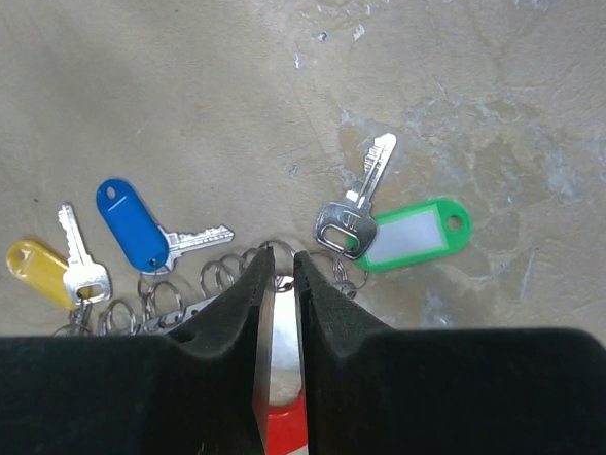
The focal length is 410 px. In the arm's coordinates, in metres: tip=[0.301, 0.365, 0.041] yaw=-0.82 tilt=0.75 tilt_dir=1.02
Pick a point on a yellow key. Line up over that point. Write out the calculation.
Yellow key: at (33, 264)
Where the gripper would land: (296, 238)
Error right in the picture ≈ -0.142 m
Error up in the picture ≈ -0.022 m
Picture right, in the arm's axes = (cos(yaw), sin(yaw)) = (cos(-0.82), sin(-0.82)) = (0.682, -0.731)
Picture up, in the arm's axes = (-sin(yaw), cos(yaw)) = (0.731, 0.682)
Move = error right × picture right + error up × picture up = -0.142 × (0.682, -0.731) + (-0.022) × (0.731, 0.682) = (-0.113, 0.089) m
Goal = tip + move = (0.301, 0.365) + (-0.113, 0.089) = (0.188, 0.454) m
Length of the move = √((-0.113)² + 0.089²) = 0.144 m
Lined up already (within 0.02 m)? 0.144 ≥ 0.02, so no
